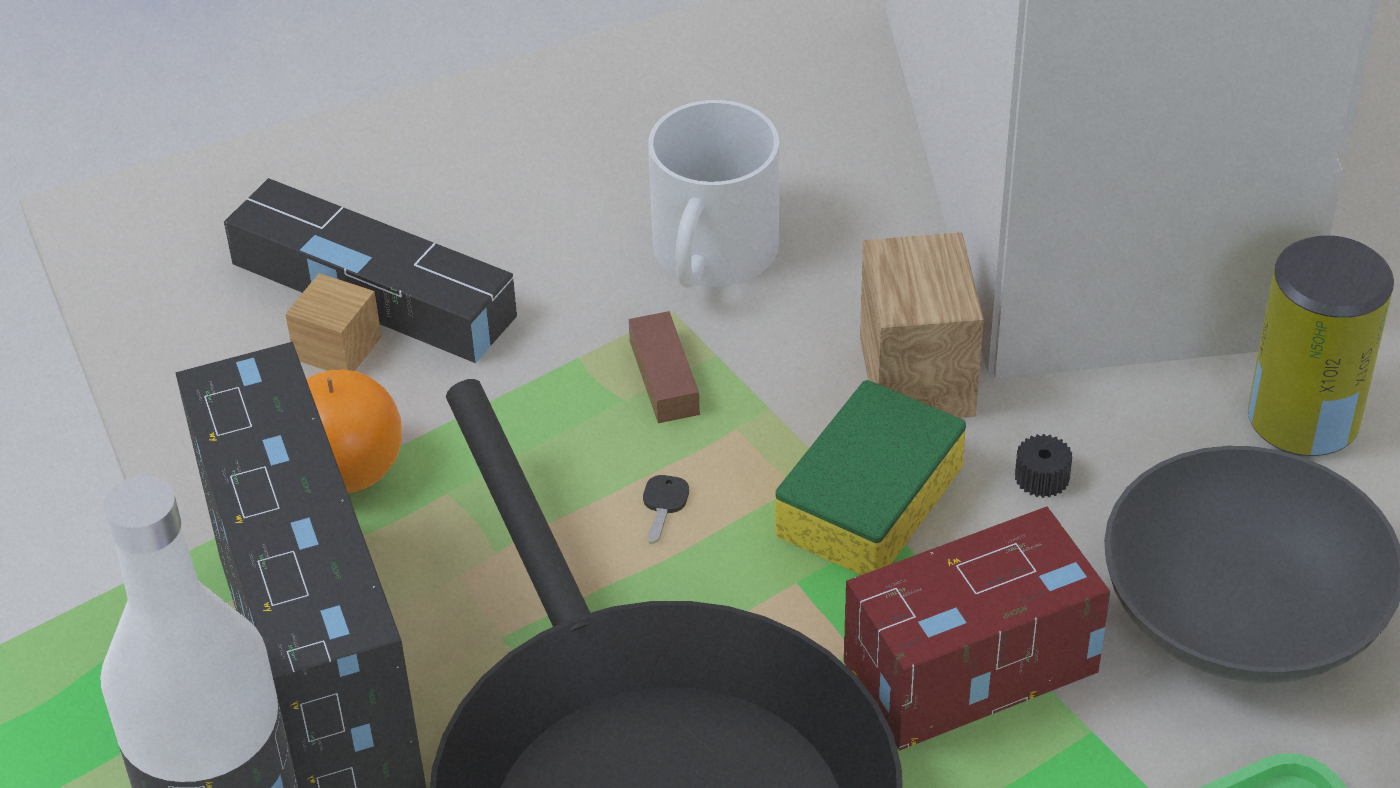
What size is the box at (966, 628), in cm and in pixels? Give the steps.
Real size ≈ 14.1 cm
Opposite edges: (854, 673), (1099, 576)
Size in pixels = √((1099 - 854)² + (673 - 576)²) = 264 px
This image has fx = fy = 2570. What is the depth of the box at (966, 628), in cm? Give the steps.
Distance = focal length · real size / size in pixels = 2570 · 14.1 / 264 = 137.3 cm
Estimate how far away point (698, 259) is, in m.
1.599
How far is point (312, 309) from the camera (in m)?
1.554
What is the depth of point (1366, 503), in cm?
142.0
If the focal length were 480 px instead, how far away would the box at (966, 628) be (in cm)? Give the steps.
Distance = focal length · real size / size in pixels = 480 · 14.1 / 264 = 25.6 cm
